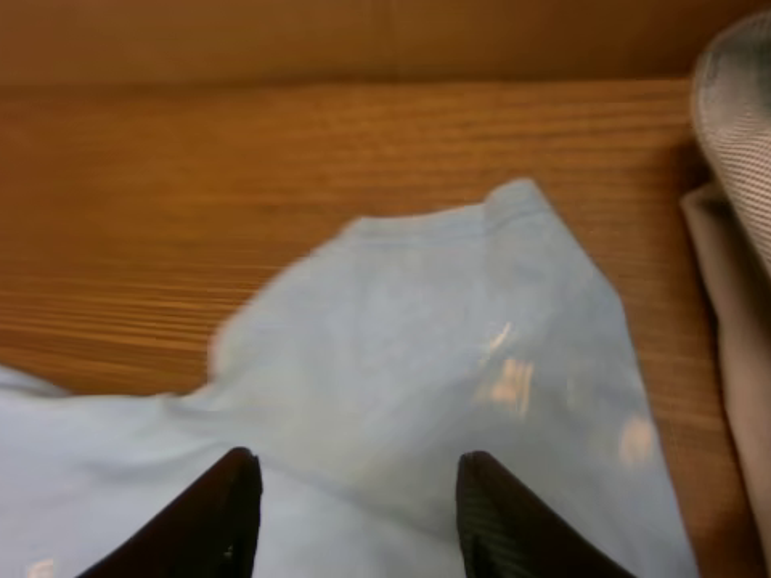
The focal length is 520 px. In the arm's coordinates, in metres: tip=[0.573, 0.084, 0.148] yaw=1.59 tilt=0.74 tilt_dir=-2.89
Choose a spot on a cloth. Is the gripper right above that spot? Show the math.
Cloth: pixel (431, 345)
Going straight down, the gripper lands at: (426, 458)
Gap right in the picture ≈ 0.004 m
Gap up in the picture ≈ 0.050 m
Picture right, in the arm's axes = (cos(yaw), sin(yaw)) = (cos(1.59), sin(1.59)) = (-0.019, 1.000)
Picture up, in the arm's axes = (-sin(yaw), cos(yaw)) = (-1.000, -0.019)
Move = gap right · picture right + gap up · picture up = 0.004 · (-0.019, 1.000) + 0.050 · (-1.000, -0.019) = (-0.050, 0.003) m
Goal = tip + move = (0.573, 0.084) + (-0.050, 0.003) = (0.523, 0.087) m
Distance to move = √((-0.050)² + 0.003²) = 0.050 m
Lined up (within 0.02 m)? 0.050 ≥ 0.02, so no
